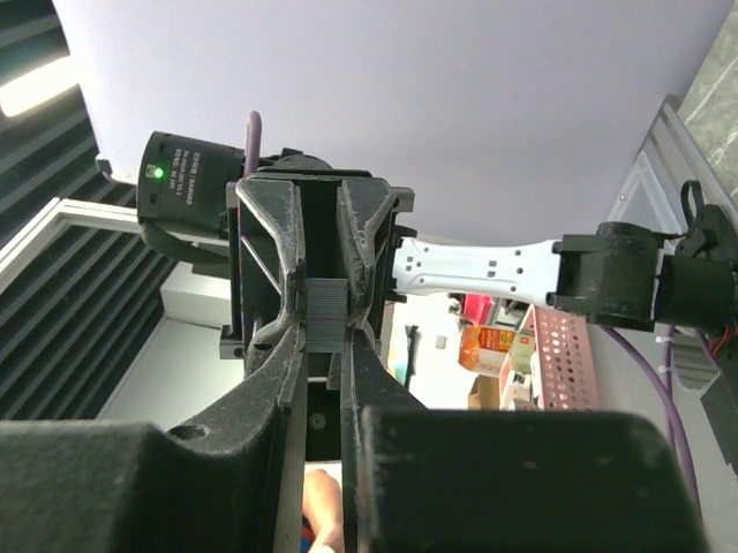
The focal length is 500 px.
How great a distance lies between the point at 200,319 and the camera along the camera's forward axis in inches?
149.88

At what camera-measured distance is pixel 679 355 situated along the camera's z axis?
512mm

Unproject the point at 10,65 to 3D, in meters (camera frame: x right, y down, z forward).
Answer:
(-1.763, -1.041, 2.368)

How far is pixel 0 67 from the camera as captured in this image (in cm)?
231.8

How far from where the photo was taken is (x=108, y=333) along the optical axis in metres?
3.414

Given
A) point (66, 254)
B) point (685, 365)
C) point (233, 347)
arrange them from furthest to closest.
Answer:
point (66, 254) → point (685, 365) → point (233, 347)

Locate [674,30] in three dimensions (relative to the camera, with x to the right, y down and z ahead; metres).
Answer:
(0.342, -0.277, 0.568)

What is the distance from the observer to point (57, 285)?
293.4 centimetres

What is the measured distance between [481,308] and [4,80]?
101.22 inches

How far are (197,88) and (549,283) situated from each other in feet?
1.964

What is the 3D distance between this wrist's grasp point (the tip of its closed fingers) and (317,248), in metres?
0.070

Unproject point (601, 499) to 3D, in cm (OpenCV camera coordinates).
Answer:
(1.4, 1.4, 3.1)

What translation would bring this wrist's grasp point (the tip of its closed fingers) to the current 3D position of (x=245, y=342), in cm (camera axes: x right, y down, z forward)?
(-4.6, 1.2, 7.7)

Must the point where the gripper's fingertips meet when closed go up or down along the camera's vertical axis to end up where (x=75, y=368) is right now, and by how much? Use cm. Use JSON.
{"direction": "down", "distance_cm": 57.4}

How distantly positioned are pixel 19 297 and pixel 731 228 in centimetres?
317.1

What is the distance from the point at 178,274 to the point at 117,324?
56.8 cm

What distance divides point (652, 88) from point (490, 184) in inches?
9.27

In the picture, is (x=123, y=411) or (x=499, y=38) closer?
(x=499, y=38)

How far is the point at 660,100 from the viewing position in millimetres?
629

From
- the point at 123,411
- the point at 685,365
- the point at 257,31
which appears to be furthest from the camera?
the point at 123,411

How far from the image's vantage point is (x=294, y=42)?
671 mm

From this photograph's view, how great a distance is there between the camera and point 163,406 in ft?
11.133

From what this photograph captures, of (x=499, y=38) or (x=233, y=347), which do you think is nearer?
(x=233, y=347)

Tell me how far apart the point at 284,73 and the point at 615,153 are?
47.3cm

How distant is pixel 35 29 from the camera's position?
2.442 m

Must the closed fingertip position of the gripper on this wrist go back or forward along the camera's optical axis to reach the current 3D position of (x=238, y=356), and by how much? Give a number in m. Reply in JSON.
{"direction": "forward", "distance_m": 0.094}

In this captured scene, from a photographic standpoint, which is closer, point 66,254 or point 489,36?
point 489,36
